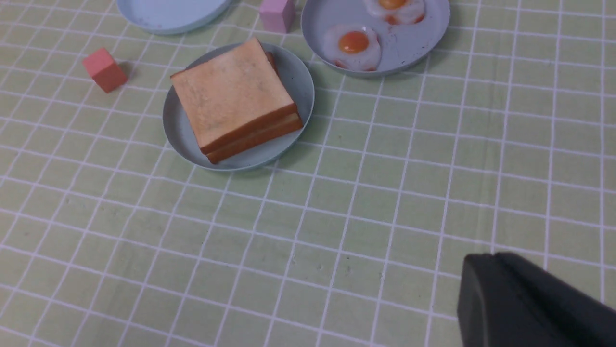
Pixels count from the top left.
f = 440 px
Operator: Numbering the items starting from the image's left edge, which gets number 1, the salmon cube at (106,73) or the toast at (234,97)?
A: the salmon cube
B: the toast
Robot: A: the salmon cube
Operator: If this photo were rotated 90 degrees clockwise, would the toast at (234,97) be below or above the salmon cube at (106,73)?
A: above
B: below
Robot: B: below
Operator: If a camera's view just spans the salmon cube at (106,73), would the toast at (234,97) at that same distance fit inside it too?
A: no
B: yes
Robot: A: no
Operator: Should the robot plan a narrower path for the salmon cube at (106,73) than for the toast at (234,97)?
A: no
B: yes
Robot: B: yes
